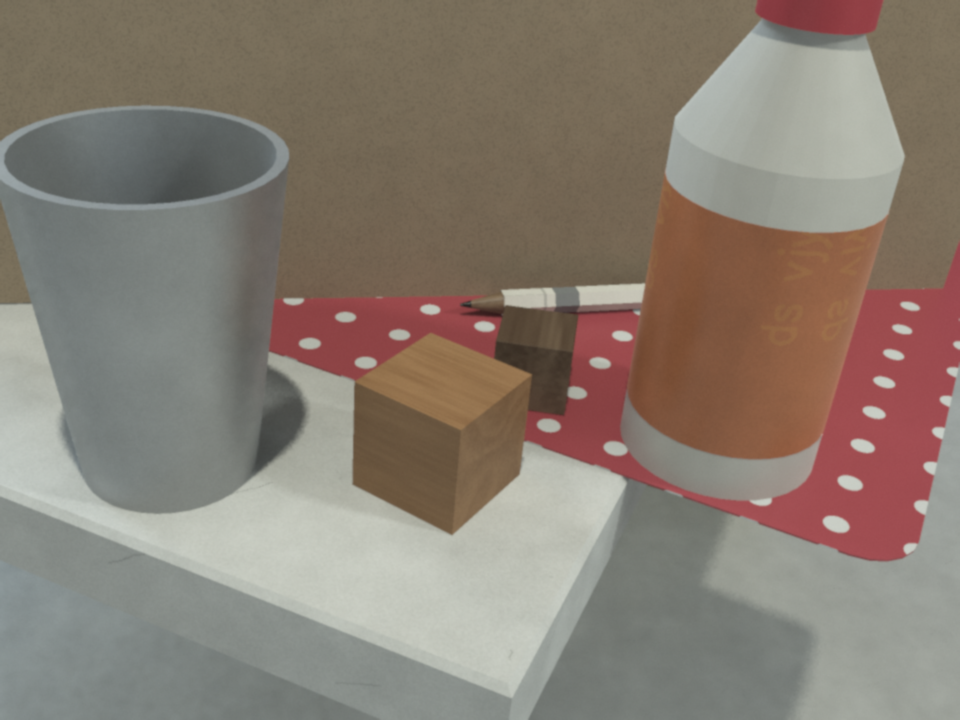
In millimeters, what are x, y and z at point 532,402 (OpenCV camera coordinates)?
(17, 14, 343)

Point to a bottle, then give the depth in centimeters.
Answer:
(762,254), 27.4 centimeters

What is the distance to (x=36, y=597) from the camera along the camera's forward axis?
3.954ft

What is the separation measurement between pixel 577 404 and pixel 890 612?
1088 millimetres

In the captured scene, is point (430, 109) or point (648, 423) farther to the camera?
point (430, 109)

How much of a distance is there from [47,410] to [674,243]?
193 millimetres

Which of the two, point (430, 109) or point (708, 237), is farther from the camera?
point (430, 109)

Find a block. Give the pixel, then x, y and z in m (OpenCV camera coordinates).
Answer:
(439, 430), at (-0.010, 0.018, 0.278)

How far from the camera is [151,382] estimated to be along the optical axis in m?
0.262

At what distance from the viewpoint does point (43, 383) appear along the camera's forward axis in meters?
0.338

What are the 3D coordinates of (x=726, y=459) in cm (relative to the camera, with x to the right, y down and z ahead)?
(7.0, 2.8, 30.6)

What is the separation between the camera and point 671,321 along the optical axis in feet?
0.978

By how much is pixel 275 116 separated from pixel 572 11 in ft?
0.345

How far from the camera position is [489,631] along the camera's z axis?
0.262 metres

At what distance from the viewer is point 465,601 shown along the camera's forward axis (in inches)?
10.65

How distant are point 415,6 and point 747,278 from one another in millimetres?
148

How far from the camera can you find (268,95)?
1.167 feet

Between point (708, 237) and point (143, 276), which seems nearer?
point (143, 276)

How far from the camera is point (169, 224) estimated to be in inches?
9.36
